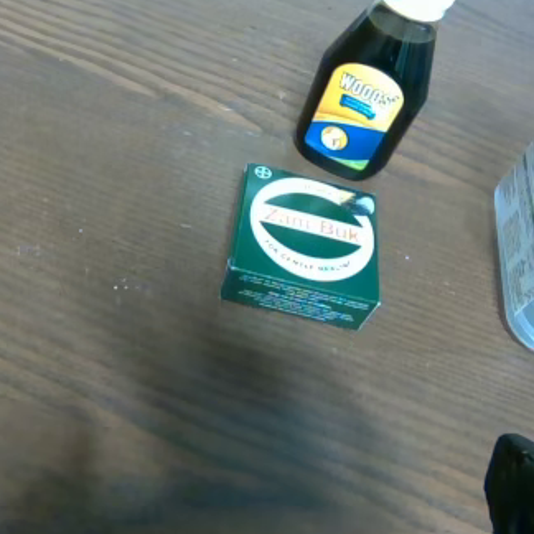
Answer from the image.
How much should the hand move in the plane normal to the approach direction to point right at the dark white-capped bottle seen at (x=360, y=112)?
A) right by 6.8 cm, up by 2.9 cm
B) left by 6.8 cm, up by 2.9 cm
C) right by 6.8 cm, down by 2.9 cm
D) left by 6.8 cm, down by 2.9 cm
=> A
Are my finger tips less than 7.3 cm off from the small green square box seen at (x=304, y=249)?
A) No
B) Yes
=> A
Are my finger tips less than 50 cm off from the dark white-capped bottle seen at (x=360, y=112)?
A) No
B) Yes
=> B
